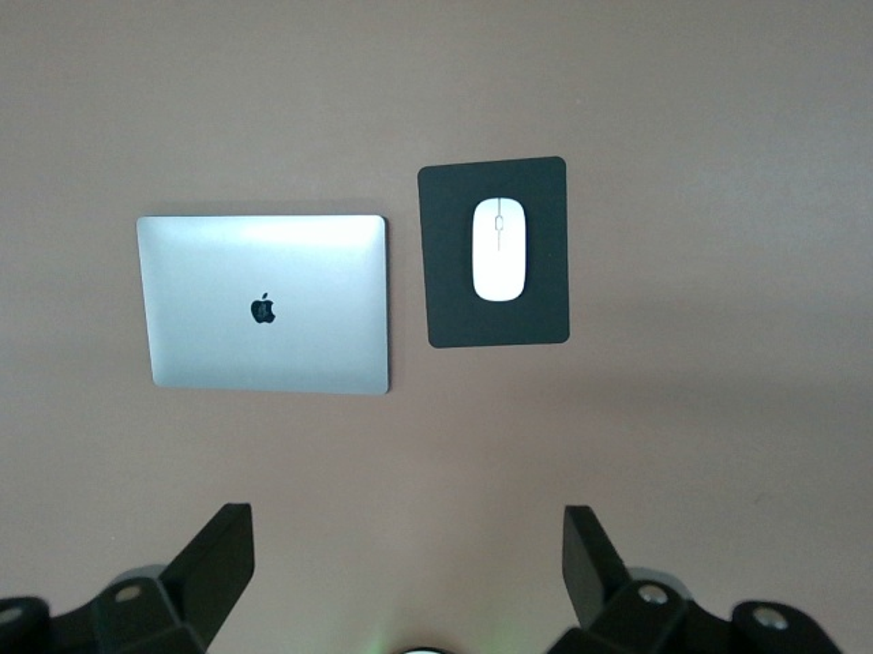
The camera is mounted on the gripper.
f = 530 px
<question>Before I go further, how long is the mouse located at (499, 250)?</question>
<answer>About 114 mm</answer>
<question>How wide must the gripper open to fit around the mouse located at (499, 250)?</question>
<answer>About 59 mm</answer>
